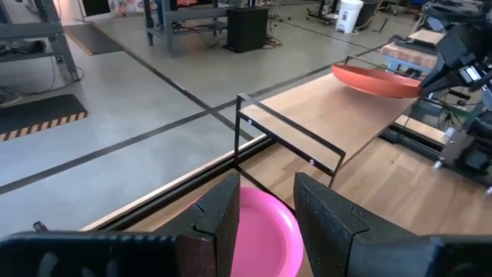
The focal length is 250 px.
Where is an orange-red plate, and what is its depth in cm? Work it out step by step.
Position in the image: (377, 81)
Opposite edges: (333, 72), (419, 91)
Apparent size = √((419 − 333)² + (91 − 72)²) = 88 px
True size ≈ 16.6 cm
Depth = focal length × true size / apparent size = 250 × 16.6 / 88 = 47.2 cm
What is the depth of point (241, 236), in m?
0.411
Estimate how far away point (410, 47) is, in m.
1.596
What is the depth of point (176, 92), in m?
2.623
